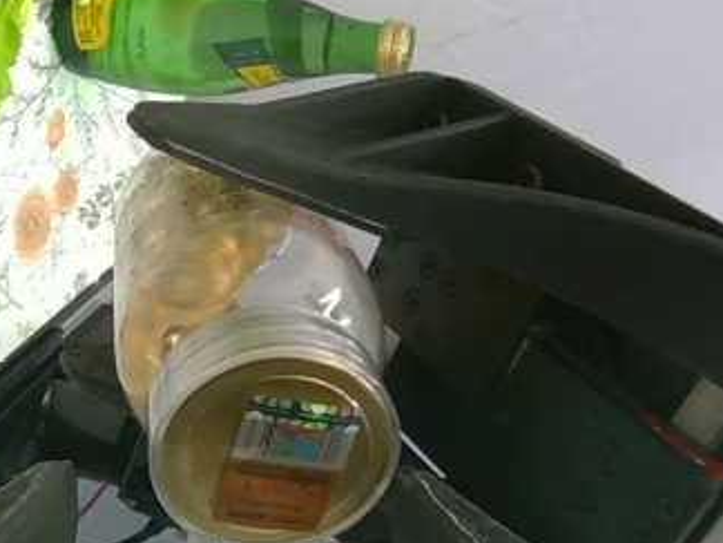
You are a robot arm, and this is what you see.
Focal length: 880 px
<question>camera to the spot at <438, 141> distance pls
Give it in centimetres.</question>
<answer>About 19 centimeters</answer>
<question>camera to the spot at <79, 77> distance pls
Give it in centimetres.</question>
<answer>About 50 centimeters</answer>
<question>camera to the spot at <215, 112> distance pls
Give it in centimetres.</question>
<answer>About 17 centimeters</answer>
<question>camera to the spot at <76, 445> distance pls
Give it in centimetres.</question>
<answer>About 49 centimeters</answer>
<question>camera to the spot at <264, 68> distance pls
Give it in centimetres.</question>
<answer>About 46 centimeters</answer>
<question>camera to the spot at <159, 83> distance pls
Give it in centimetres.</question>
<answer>About 48 centimeters</answer>
